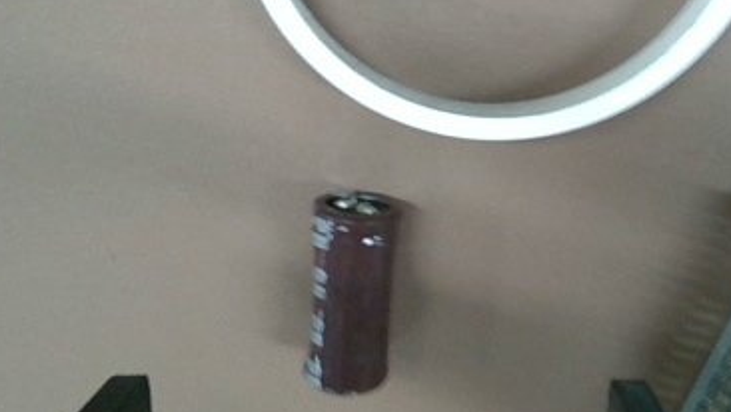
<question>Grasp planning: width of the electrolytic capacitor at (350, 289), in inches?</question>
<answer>It measures about 1 inch.</answer>
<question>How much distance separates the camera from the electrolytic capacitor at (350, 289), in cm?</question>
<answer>About 25 centimeters from the camera.</answer>
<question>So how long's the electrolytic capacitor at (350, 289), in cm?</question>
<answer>7 centimeters.</answer>
